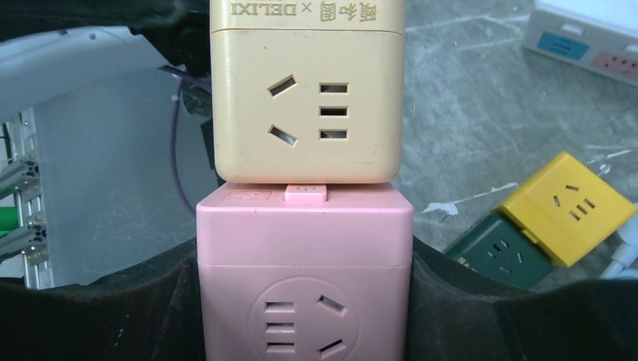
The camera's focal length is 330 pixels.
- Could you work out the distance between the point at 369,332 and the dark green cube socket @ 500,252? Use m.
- 0.198 m
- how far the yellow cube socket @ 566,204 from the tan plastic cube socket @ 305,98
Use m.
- 0.224 m
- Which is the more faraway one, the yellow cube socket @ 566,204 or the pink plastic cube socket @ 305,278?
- the yellow cube socket
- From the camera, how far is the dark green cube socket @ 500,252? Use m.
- 0.243 m
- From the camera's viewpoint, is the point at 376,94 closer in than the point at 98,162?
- yes
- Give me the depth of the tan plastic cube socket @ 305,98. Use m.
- 0.089 m
